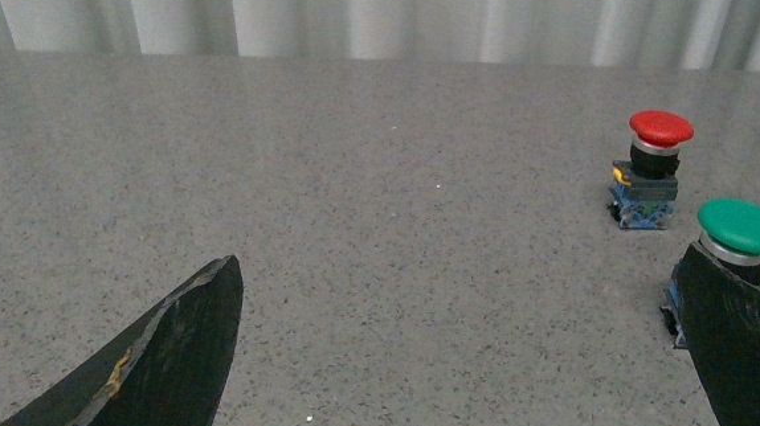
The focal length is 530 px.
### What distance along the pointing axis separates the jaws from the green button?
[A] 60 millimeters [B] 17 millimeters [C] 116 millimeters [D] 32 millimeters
[C]

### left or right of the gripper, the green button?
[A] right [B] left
[A]

